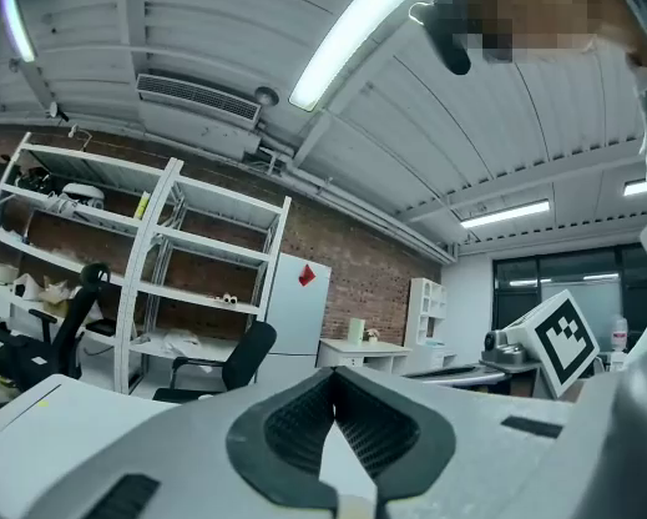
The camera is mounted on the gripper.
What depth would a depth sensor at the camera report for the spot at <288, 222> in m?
2.31 meters.
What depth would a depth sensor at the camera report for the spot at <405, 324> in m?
3.11 meters.
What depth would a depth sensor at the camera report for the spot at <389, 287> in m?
3.04 meters.
